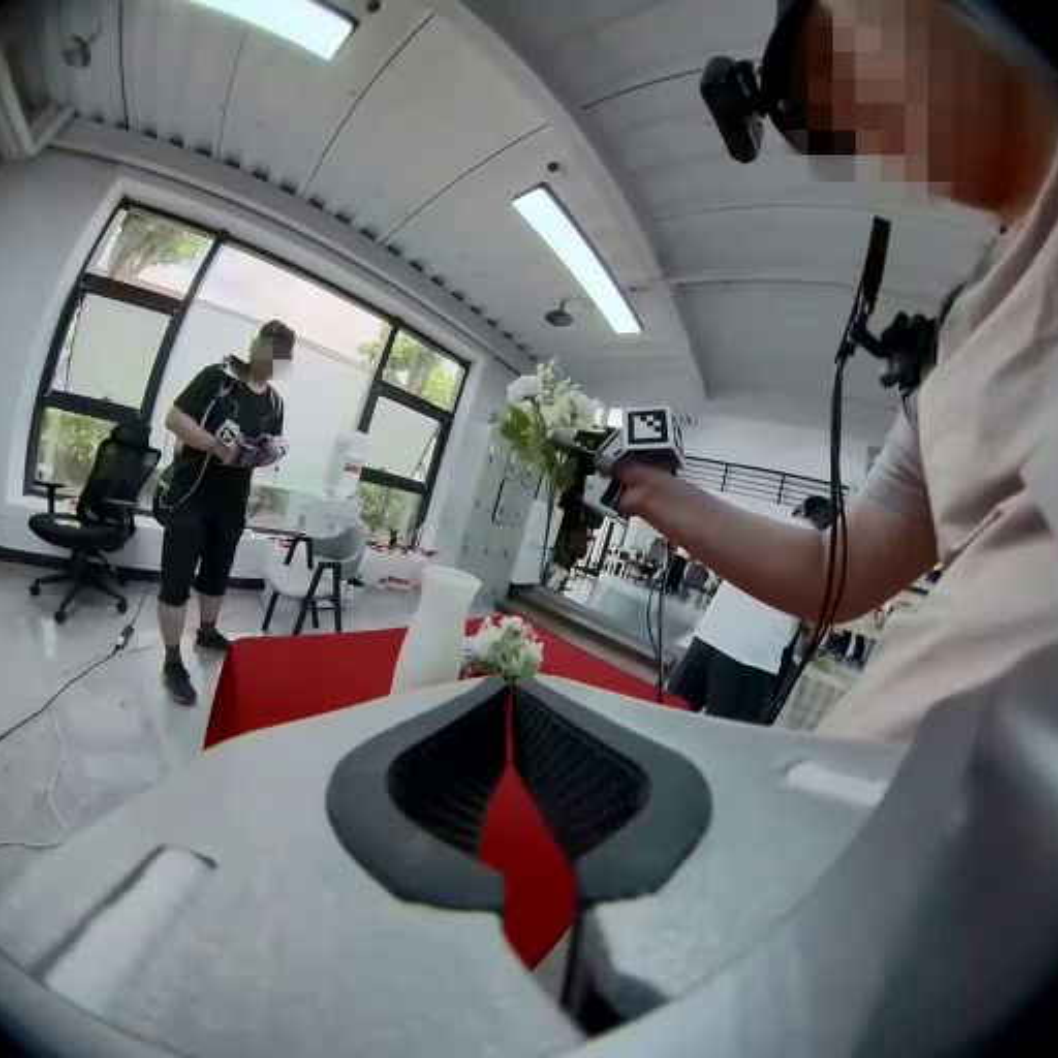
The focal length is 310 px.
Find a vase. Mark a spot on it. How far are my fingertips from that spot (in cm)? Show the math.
Where the fingertips would meet: at (534, 666), depth ≈ 11.0 cm
Vase: at (439, 629), depth ≈ 38.6 cm
Ahead = object depth - fingertip depth = 38.6 - 11.0 = 27.6 cm
Right of the fingertips ≈ -10.3 cm
Down from the fingertips ≈ 8.3 cm
Total distance = √(ahead² + right² + down²) = √(27.6² + (-10.3)² + 8.3²) = 30.6 cm
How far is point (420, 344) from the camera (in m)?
2.887
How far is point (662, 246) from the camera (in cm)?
143.5
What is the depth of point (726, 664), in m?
1.065
